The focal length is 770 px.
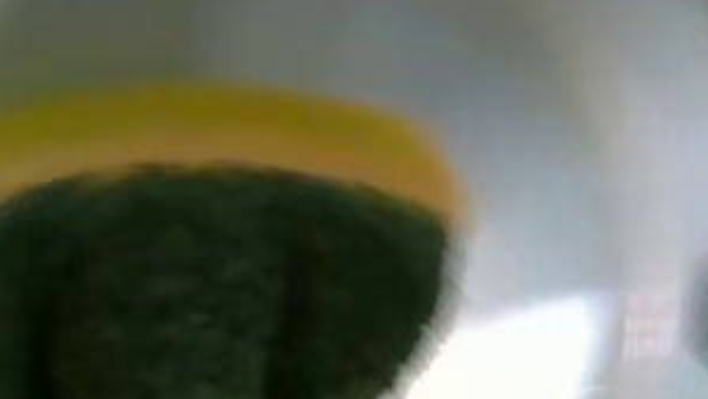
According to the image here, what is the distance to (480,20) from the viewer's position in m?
0.114

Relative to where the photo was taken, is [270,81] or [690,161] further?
[690,161]

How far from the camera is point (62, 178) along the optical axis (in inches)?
3.46

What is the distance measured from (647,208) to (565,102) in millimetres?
27

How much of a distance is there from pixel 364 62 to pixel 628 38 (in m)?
0.043

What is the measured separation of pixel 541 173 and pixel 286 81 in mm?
47

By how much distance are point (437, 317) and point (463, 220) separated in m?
0.016

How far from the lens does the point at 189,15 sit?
0.093m

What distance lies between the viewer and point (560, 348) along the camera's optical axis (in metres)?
0.142

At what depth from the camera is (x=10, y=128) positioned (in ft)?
0.287

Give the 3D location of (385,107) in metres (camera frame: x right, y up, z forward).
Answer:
(0.004, 0.013, 0.111)

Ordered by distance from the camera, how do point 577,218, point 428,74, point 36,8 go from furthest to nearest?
point 577,218 → point 428,74 → point 36,8

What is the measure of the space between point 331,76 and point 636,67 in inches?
1.99

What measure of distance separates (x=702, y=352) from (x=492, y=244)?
0.056m

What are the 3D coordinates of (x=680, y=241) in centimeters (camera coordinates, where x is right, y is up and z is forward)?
(5.5, -0.8, 14.4)

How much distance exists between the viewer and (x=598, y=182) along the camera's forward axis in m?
0.133

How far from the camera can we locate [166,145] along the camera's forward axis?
3.70 inches

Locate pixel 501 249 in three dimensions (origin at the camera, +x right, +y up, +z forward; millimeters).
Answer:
(23, -8, 129)

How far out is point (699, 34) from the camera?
0.131m

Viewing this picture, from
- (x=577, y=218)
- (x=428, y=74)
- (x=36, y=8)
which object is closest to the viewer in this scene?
(x=36, y=8)

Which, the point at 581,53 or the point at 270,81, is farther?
the point at 581,53

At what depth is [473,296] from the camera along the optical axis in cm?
13.0

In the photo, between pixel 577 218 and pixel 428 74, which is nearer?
pixel 428 74
